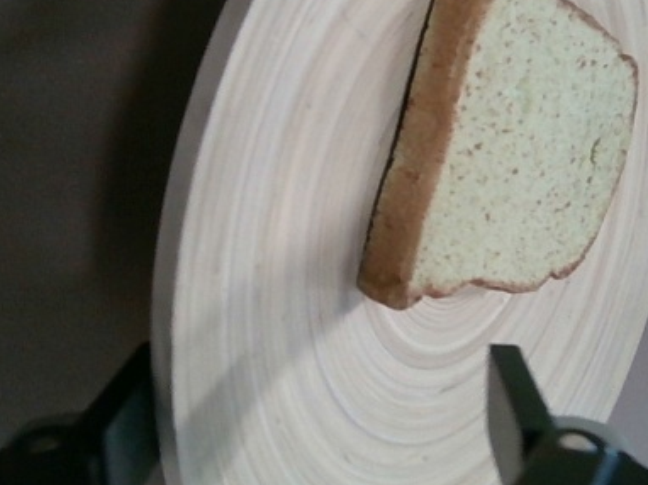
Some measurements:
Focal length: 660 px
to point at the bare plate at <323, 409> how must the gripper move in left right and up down Left: 5mm; down: 23mm
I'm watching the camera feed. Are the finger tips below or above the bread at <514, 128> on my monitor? Below
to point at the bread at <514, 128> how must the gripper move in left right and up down Right: 60mm; up: 62mm
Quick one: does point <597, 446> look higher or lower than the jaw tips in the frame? Lower
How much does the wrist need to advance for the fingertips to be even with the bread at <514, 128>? 71mm
